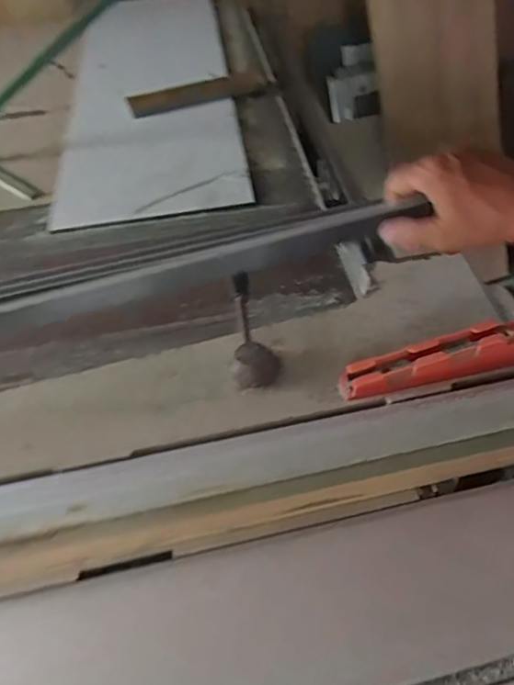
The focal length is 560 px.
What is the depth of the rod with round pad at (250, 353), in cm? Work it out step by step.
Endpoints: (246, 273), (248, 389)
Real span: about 12.7 cm
Span in the image = sqrt((248 - 246)^2 + (389 - 273)^2) = 116 px
Depth = focal length * real span / span in the image = 560 * 12.7 / 116 = 61.3 cm
